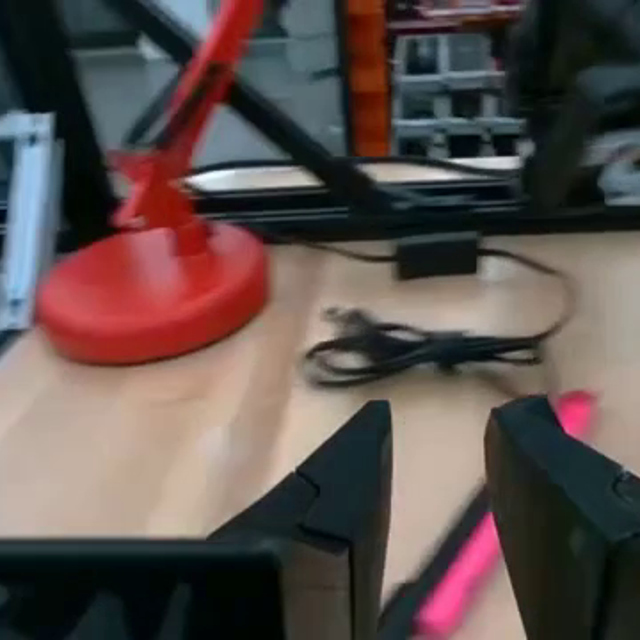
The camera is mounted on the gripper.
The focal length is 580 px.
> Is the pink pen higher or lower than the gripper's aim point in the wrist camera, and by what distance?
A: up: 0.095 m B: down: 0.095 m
B: down: 0.095 m
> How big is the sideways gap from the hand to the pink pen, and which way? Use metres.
right: 0.009 m
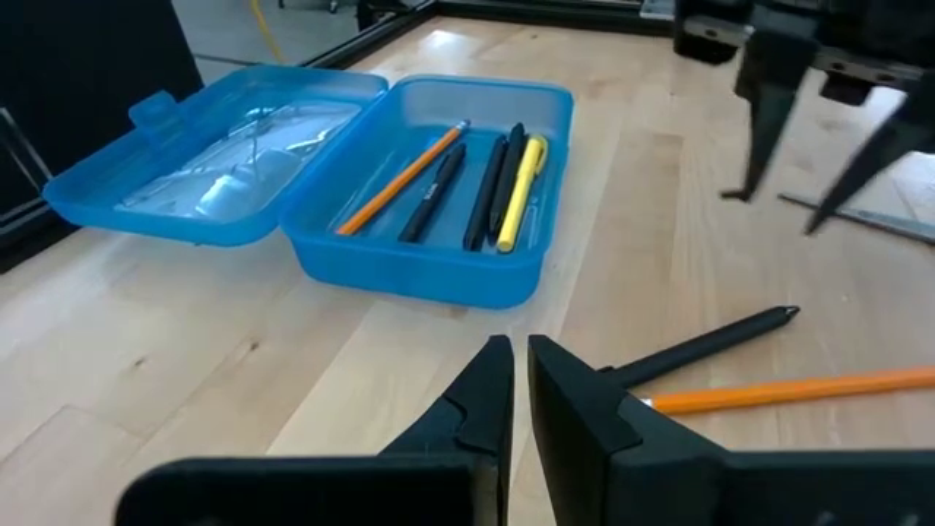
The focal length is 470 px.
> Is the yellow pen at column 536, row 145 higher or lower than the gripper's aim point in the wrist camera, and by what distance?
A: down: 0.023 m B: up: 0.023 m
B: up: 0.023 m
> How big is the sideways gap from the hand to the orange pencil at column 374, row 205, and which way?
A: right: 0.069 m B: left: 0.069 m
B: left: 0.069 m
